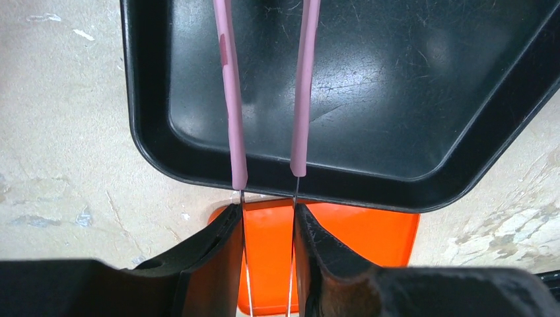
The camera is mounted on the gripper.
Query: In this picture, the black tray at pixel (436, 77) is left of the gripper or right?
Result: right
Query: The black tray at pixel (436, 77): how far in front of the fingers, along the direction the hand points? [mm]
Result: 81
